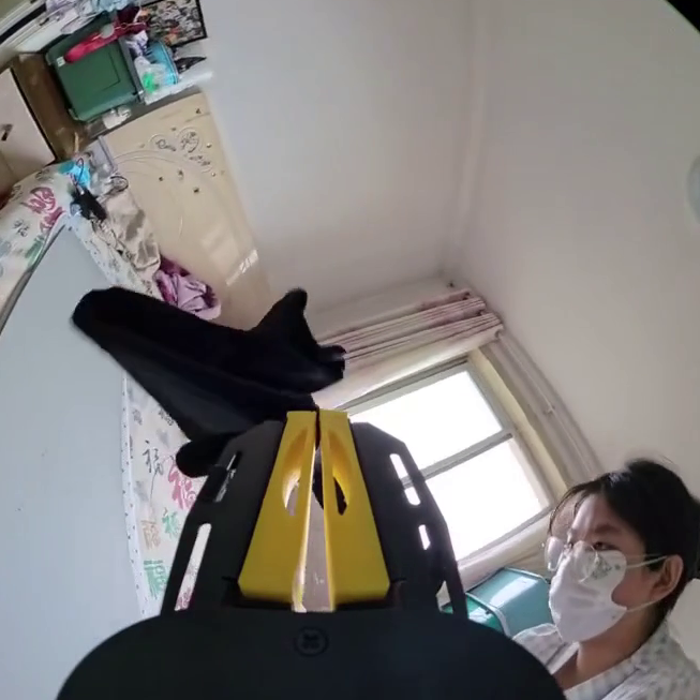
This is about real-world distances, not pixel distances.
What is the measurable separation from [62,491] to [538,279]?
9.998 ft

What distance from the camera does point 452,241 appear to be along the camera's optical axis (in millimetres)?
3168

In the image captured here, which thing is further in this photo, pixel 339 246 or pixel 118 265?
pixel 339 246

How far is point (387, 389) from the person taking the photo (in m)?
2.75

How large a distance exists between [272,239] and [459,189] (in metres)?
1.86

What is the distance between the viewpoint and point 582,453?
196.0 centimetres

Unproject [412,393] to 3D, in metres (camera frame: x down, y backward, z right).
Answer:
(0.408, -2.842, 0.600)

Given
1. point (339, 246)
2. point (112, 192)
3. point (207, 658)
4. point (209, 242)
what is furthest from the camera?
point (339, 246)

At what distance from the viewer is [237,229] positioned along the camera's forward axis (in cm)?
204.1

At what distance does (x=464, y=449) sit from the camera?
8.172ft

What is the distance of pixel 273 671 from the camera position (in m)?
0.03

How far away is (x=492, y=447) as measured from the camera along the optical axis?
2.50m

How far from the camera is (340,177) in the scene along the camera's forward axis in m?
2.19

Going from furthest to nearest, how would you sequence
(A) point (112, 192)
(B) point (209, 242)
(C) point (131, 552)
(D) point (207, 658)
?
(B) point (209, 242) → (A) point (112, 192) → (C) point (131, 552) → (D) point (207, 658)

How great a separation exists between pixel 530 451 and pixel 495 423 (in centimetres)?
41.8

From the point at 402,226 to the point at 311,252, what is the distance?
36.12 inches

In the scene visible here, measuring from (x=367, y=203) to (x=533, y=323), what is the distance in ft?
5.78

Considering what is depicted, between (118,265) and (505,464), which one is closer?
(118,265)

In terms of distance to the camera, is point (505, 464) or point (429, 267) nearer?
point (505, 464)

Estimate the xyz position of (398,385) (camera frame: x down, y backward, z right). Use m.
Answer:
(0.320, -2.779, 0.452)

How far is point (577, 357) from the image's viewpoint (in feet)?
6.73

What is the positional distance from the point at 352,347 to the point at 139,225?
1.83 meters

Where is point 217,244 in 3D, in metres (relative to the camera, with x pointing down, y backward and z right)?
(-0.791, -2.006, -0.932)
